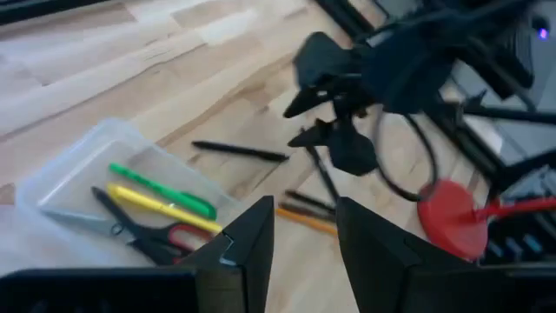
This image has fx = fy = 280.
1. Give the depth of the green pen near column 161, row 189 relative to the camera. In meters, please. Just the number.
0.338
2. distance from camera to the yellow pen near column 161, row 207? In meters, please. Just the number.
0.329
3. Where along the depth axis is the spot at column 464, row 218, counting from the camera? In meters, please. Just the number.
0.510
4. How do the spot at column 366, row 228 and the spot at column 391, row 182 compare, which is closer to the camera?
spot at column 366, row 228
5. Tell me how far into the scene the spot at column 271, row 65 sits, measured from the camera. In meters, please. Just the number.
0.507
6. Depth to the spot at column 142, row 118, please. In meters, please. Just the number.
0.371
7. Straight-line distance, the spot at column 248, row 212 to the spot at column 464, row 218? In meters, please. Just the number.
0.552
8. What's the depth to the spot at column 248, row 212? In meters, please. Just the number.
0.089
